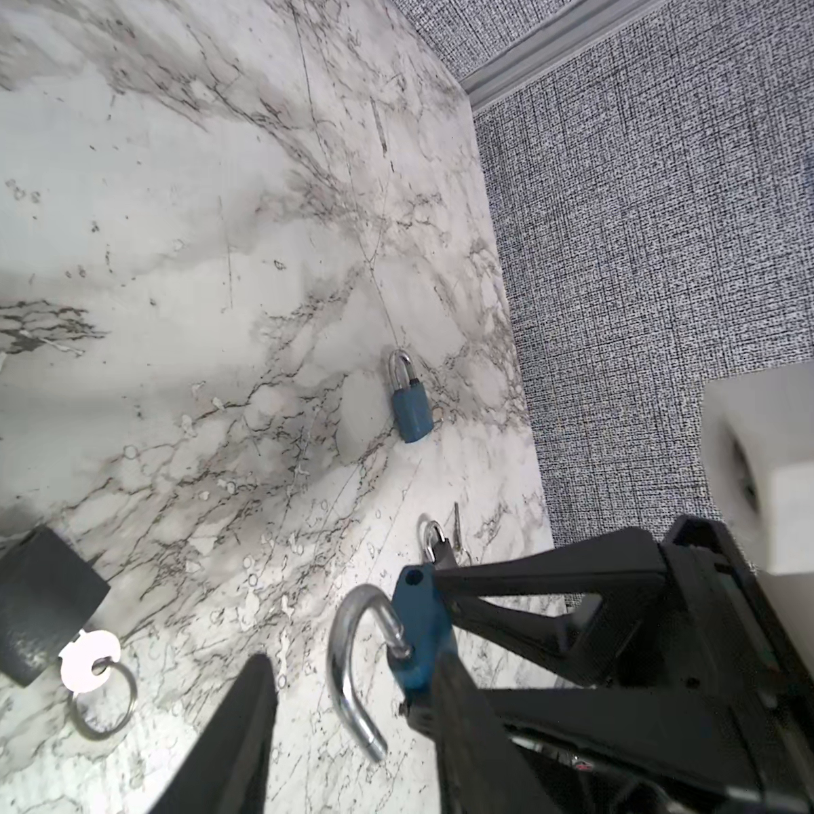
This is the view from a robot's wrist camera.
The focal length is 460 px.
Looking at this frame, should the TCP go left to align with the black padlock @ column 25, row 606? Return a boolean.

true

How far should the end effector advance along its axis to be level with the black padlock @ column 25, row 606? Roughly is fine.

About 3 cm, forward only.

